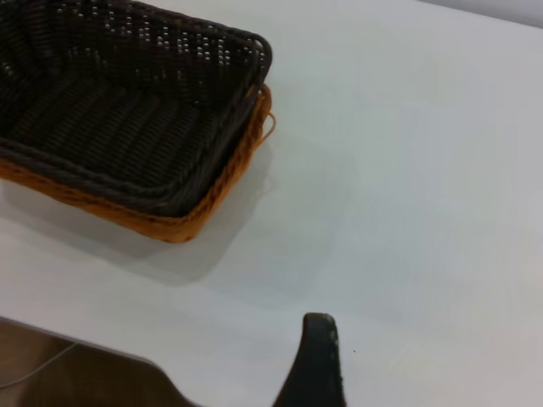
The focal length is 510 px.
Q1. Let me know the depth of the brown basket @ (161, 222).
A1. About 44.0 cm from the camera.

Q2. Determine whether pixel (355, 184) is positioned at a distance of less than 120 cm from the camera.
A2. Yep.

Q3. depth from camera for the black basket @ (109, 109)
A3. 56.5 cm.

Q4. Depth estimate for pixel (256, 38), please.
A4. Depth: 47.2 cm.

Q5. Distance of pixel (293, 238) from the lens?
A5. Pixel (293, 238) sits about 53.8 cm away.

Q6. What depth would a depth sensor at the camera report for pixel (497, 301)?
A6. Somewhere near 51.2 cm.

